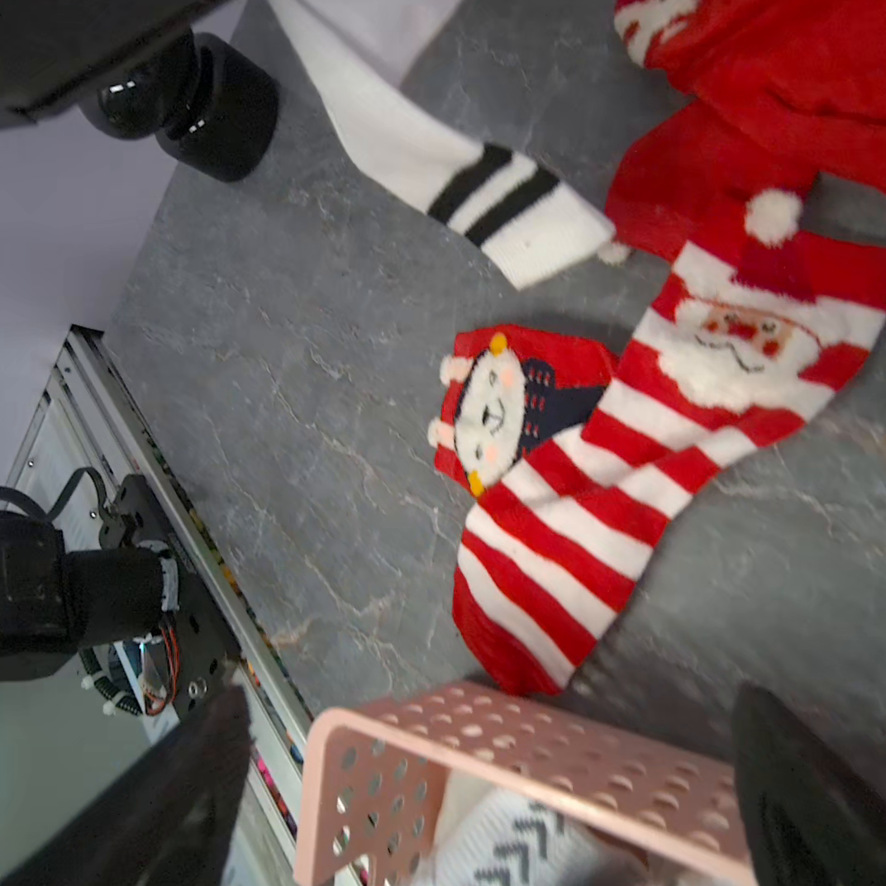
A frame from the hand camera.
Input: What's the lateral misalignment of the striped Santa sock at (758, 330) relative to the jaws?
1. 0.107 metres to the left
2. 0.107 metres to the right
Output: 2
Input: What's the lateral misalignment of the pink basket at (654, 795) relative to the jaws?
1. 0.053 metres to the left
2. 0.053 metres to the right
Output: 2
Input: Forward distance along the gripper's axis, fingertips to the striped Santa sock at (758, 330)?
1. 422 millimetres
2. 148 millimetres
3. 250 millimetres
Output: 2
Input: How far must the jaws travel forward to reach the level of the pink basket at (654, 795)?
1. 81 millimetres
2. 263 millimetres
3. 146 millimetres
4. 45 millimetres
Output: 4
